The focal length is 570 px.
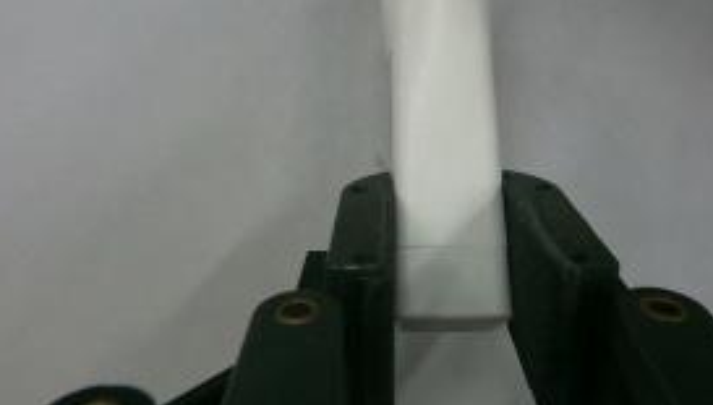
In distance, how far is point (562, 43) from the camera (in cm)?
16.0

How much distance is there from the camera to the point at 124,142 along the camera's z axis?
14.2 centimetres

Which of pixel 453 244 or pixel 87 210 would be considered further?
pixel 87 210

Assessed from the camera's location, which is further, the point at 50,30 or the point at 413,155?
the point at 50,30

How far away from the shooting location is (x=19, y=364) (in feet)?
0.396

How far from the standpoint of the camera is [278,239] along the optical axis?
0.133 meters

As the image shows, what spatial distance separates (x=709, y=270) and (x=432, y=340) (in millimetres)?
72

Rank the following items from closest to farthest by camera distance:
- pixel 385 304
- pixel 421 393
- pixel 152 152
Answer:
1. pixel 385 304
2. pixel 421 393
3. pixel 152 152

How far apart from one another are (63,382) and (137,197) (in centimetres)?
4.2

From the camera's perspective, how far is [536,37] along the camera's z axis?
0.525 ft

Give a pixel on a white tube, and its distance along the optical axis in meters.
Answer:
(442, 129), 0.091 meters

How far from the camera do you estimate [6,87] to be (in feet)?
0.484

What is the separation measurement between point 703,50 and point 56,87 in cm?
18.1

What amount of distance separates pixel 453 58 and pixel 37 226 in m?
0.100

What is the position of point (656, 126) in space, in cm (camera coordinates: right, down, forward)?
(8.3, -2.1, 14.9)

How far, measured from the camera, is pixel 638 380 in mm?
58

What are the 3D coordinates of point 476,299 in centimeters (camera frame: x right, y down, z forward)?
(1.8, 1.4, 8.3)

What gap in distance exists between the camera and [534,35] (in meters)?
0.160
